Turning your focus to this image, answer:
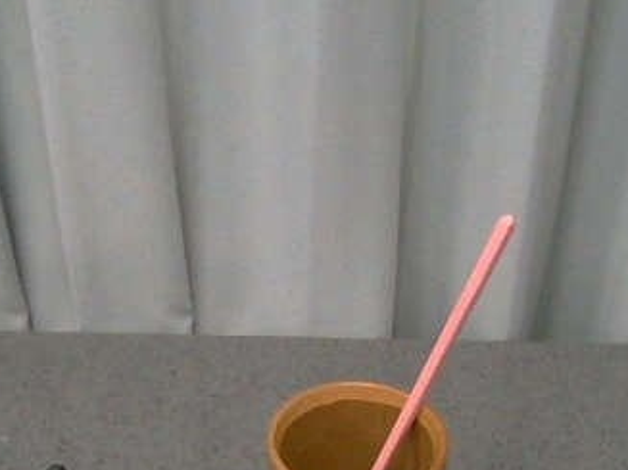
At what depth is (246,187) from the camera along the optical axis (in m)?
0.60

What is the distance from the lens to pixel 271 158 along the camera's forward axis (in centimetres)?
58.8

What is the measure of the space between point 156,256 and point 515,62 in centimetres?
30.8

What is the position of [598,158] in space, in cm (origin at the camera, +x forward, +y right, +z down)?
(62.1, 22.7, -6.1)

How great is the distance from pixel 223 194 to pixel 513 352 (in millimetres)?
270

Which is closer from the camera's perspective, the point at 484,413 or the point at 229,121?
the point at 484,413

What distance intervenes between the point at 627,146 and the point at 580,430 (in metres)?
0.23

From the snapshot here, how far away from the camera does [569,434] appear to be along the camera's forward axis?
0.53 meters

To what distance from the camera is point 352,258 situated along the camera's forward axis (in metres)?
0.61

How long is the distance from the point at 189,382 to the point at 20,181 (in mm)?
209

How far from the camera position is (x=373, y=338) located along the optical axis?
648 millimetres

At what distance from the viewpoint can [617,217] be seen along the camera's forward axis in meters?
0.63

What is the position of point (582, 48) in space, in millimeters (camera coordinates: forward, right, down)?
(585, 200, -137)

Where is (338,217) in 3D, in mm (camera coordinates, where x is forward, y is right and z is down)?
(595, 19, -12)

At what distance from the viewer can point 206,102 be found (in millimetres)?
590

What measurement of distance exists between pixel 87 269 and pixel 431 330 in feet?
0.98

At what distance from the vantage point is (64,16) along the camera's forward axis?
1.723 ft

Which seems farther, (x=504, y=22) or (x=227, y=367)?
(x=227, y=367)

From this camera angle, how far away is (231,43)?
1.852 feet

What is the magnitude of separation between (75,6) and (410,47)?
0.23 m

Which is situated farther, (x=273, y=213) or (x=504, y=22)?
(x=273, y=213)
